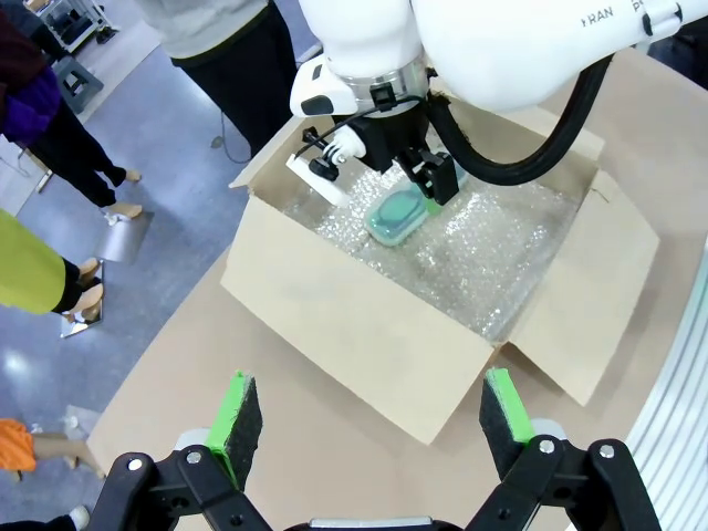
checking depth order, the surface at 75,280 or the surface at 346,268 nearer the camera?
The nearer one is the surface at 346,268.
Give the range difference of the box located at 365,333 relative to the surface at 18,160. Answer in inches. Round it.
Looks like -69 inches.
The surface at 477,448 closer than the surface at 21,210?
yes
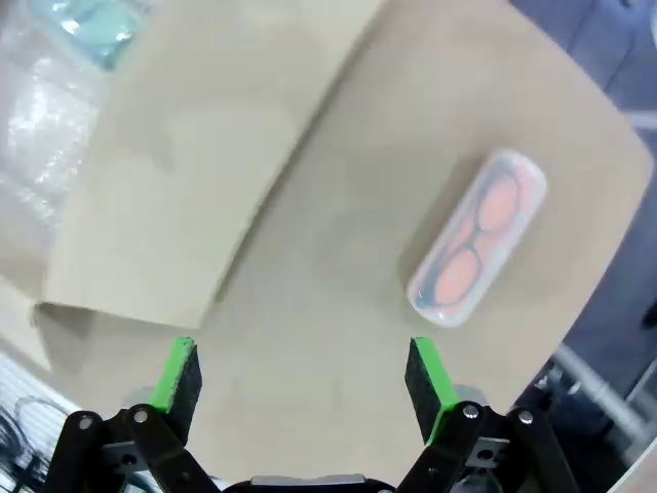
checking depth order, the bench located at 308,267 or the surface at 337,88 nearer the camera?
The nearer one is the surface at 337,88.
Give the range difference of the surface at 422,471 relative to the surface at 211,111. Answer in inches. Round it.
Looks like -5 inches.
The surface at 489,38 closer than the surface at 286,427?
yes
